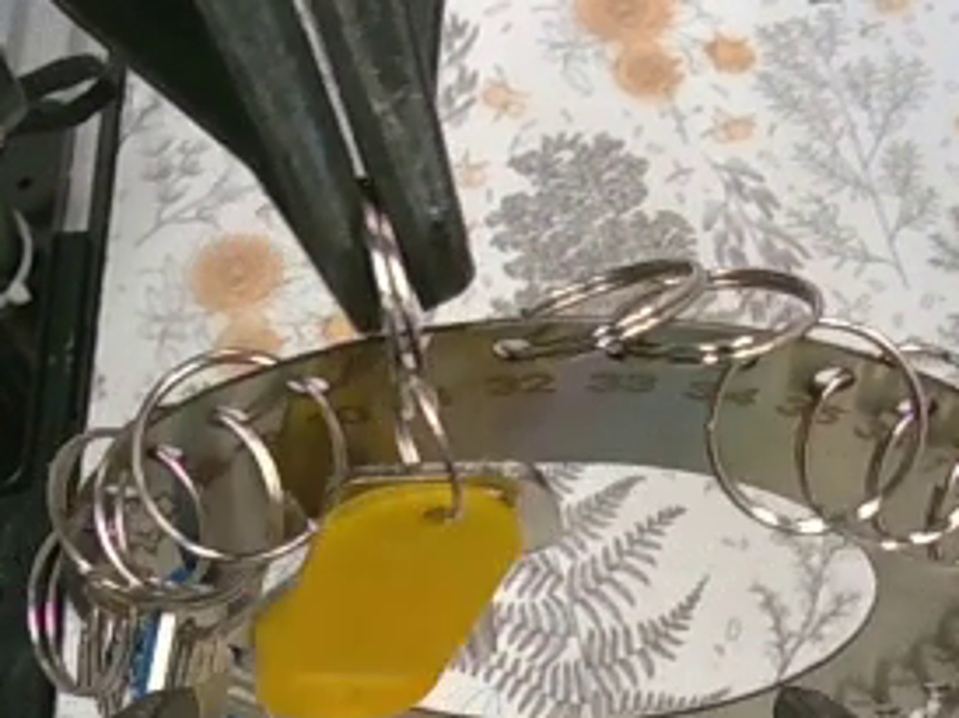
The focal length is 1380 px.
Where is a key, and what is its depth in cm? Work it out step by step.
Pixel: (383, 597)
Edge pixels: (310, 550), (456, 647)
Size in the image = √((456 - 310)² + (647 - 550)²) = 175 px
Actual size ≈ 1.9 cm
Depth = focal length × actual size / size in the image = 1380 × 1.9 / 175 = 15.0 cm
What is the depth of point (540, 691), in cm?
47.4
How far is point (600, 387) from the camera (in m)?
0.14
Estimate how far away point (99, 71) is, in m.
0.57
